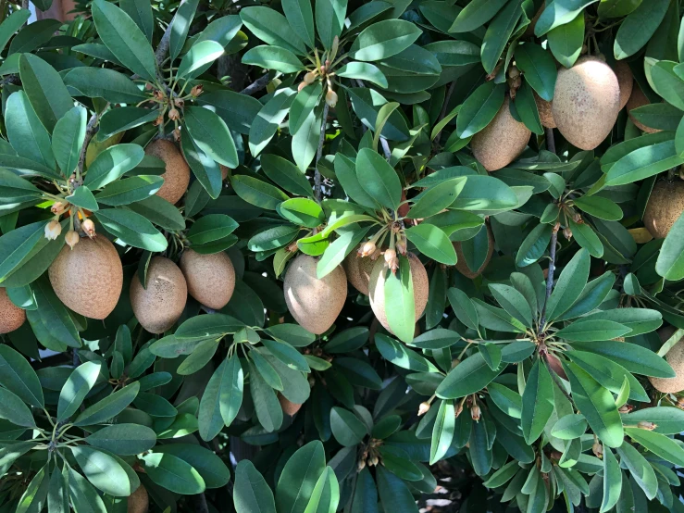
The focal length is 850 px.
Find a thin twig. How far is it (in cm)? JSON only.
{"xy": [320, 154], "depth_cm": 82.1}
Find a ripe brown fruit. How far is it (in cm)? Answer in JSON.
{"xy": [586, 102], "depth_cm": 76.9}
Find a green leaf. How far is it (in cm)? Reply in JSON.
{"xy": [596, 406], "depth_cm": 76.5}
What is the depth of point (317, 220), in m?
0.785
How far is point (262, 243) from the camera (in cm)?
84.0
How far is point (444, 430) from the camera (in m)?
0.882
